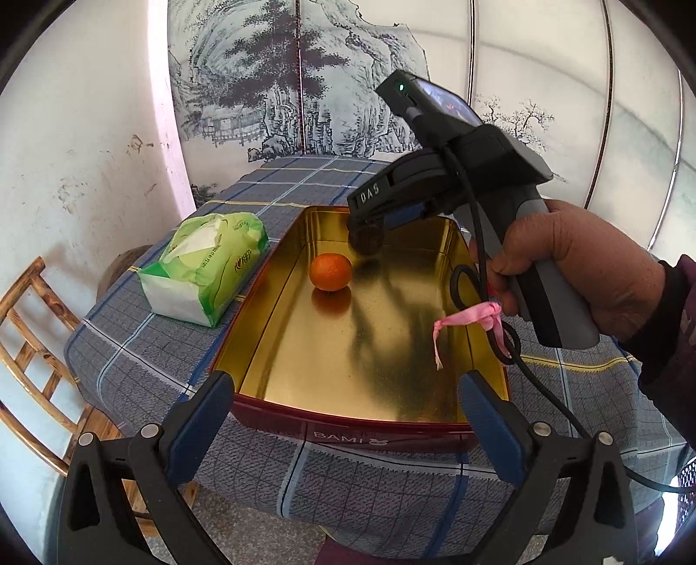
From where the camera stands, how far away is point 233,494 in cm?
12.7

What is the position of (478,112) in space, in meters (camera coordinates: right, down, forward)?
(0.385, -0.530, 0.576)

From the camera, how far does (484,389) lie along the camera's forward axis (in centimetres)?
8.5

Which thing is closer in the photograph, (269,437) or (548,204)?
(548,204)

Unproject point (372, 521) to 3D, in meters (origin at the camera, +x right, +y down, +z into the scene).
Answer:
(0.015, 0.132, 0.113)

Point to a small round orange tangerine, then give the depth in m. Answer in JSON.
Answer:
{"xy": [331, 272], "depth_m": 0.235}

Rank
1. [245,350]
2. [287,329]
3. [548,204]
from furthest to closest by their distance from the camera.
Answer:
[287,329], [245,350], [548,204]

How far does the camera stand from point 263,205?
16.67 inches

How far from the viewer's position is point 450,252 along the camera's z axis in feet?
0.915

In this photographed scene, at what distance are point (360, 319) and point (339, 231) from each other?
4.92 inches

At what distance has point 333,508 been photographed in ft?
0.393

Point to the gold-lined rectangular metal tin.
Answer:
(484, 349)

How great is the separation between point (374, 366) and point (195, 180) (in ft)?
3.327

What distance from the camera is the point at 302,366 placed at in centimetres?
19.6

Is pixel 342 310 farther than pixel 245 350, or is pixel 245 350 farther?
pixel 342 310

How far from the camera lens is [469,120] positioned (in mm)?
144

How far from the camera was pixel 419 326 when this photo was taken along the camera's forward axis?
22.6 cm

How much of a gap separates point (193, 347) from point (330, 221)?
7.89 inches

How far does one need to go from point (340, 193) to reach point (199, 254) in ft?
0.998
